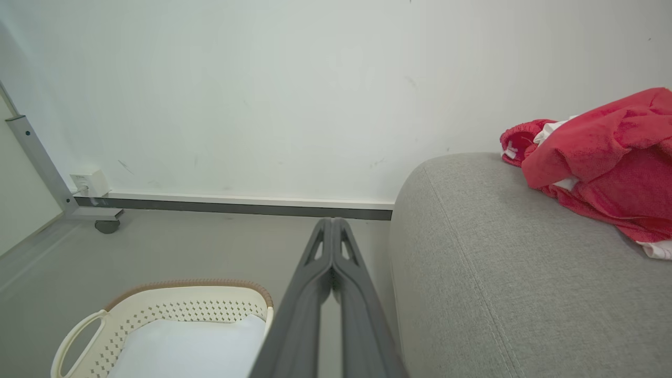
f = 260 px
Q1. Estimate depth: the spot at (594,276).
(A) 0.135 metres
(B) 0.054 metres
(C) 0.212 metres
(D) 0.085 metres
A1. (C)

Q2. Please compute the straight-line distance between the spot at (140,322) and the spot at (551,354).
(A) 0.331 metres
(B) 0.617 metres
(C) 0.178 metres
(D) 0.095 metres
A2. (B)

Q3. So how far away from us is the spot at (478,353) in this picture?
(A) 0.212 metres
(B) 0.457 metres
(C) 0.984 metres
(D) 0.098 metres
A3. (A)

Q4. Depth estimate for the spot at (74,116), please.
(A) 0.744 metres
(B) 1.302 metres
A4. (A)

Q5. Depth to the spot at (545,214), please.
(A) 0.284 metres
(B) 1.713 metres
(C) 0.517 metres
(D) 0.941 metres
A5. (A)

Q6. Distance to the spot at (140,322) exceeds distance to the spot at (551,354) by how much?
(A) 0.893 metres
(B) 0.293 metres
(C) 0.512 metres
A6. (B)

